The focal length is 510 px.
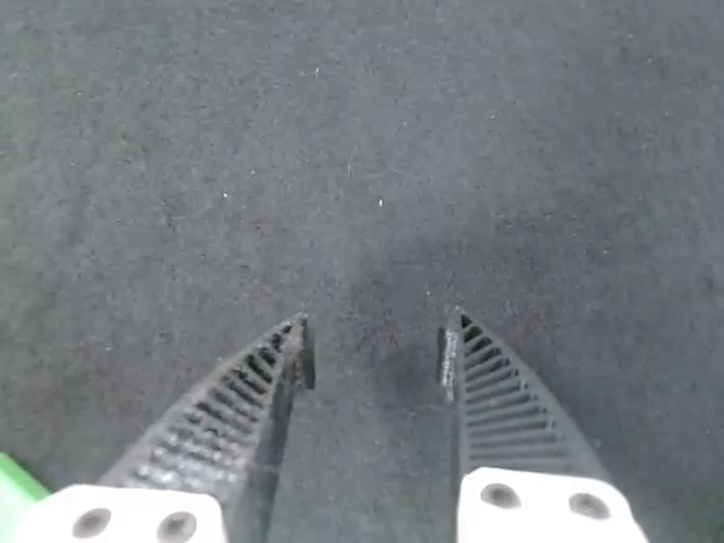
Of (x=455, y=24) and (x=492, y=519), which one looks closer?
(x=492, y=519)

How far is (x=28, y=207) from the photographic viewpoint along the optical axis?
0.534 ft

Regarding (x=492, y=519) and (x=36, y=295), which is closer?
(x=492, y=519)

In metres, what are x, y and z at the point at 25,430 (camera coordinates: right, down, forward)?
(-0.099, 0.050, 0.154)

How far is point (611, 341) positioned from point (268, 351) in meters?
0.105

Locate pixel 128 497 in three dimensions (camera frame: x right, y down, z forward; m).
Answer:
(-0.033, 0.034, 0.075)

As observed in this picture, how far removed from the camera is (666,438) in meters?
0.152

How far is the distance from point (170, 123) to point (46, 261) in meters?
0.058

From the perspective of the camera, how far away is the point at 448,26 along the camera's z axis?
17.0 cm

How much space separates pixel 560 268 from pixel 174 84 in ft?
0.447

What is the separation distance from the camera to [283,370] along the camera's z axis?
0.109 meters

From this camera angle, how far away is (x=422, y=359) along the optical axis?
0.154 meters

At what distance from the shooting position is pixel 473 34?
17.0cm

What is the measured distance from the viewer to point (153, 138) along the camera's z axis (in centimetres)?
16.5

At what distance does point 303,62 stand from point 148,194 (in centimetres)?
6.5

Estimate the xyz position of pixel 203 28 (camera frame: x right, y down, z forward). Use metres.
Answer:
(-0.050, -0.078, 0.171)

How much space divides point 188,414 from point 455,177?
0.354 ft

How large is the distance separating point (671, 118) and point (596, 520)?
0.466 ft

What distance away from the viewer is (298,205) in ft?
0.531

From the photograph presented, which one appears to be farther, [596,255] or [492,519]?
[596,255]

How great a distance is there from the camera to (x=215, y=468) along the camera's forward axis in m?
0.083
